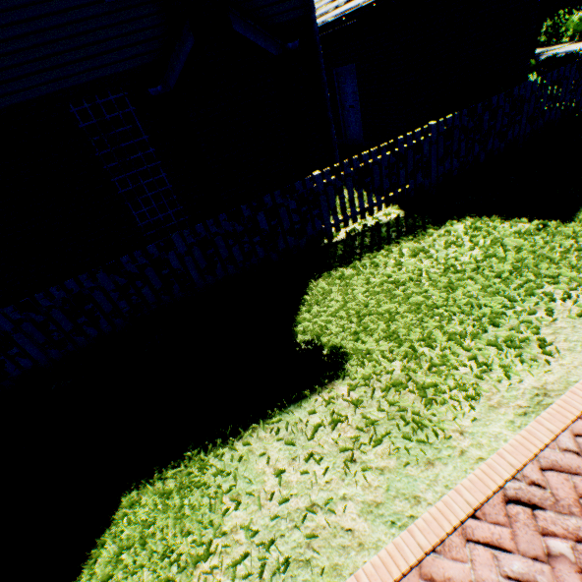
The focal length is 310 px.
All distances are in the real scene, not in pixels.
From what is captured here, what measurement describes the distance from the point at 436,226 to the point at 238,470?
5270mm

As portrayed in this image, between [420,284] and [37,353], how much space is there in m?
5.87

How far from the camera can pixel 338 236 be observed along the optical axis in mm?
6412

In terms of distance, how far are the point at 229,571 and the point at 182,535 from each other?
524 millimetres

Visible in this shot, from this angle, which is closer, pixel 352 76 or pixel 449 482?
pixel 449 482

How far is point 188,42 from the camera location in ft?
19.3

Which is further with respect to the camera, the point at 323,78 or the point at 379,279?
the point at 323,78

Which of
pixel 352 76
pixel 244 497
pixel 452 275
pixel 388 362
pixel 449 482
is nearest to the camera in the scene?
pixel 449 482

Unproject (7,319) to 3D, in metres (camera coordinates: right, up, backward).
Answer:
(-4.03, -0.41, -4.43)

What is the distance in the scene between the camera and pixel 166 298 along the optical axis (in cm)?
532

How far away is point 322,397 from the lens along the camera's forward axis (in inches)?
135

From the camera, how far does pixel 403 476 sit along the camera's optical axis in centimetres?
274

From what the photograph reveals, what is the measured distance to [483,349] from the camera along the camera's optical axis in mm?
3544

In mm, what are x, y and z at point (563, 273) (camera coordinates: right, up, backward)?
(3593, 218, -4181)

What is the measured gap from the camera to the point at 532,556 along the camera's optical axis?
2100mm

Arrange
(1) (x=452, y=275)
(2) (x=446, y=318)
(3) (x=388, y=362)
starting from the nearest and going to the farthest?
1. (3) (x=388, y=362)
2. (2) (x=446, y=318)
3. (1) (x=452, y=275)

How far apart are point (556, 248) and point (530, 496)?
13.0ft

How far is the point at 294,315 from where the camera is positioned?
15.0 ft

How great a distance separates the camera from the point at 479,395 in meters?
3.09

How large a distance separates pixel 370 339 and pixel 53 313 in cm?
458

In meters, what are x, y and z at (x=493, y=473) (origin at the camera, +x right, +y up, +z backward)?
(1.63, -1.47, -2.51)

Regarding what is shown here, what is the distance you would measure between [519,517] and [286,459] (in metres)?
1.88

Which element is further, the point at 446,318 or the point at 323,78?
the point at 323,78
